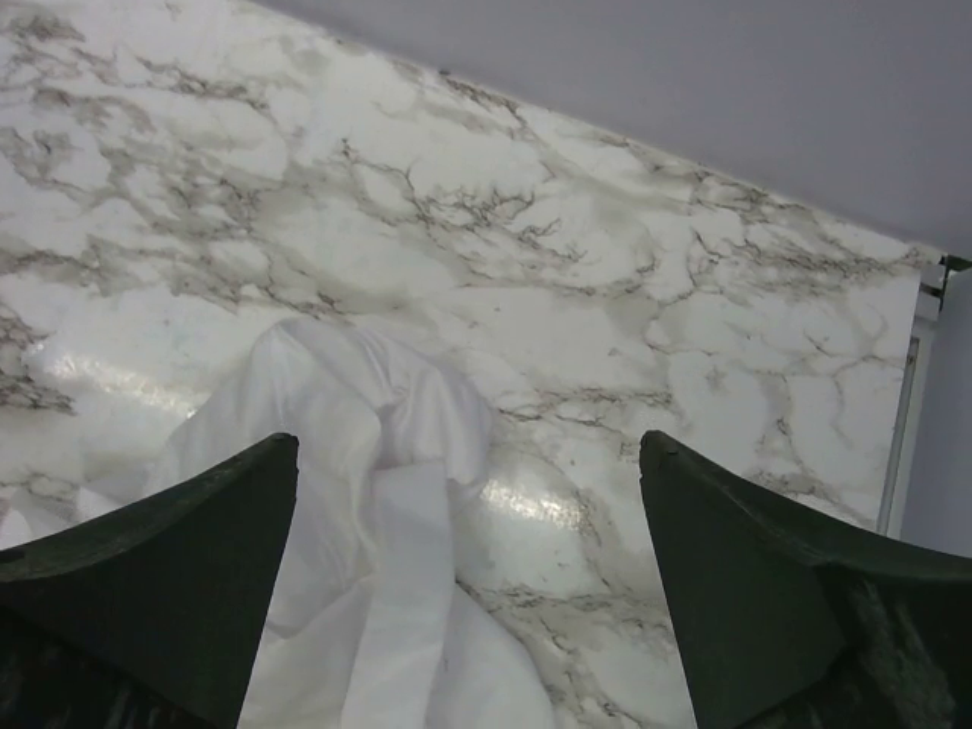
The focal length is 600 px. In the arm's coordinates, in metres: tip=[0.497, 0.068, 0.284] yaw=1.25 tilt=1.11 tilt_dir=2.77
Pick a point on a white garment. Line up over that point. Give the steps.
White garment: at (375, 644)
Where the gripper would land: (442, 484)
Offset right in the picture ≈ -0.036 m
Offset up in the picture ≈ -0.086 m
Picture right, in the arm's axes = (cos(yaw), sin(yaw)) = (cos(1.25), sin(1.25)) = (0.315, 0.949)
Picture up, in the arm's axes = (-sin(yaw), cos(yaw)) = (-0.949, 0.315)
Move = offset right × picture right + offset up × picture up = -0.036 × (0.315, 0.949) + (-0.086) × (-0.949, 0.315) = (0.070, -0.061) m
Target = tip + move = (0.497, 0.068) + (0.070, -0.061) = (0.567, 0.007) m
Length of the move = √(0.070² + (-0.061)²) = 0.093 m
Lined up already (within 0.02 m)? 0.093 ≥ 0.02, so no
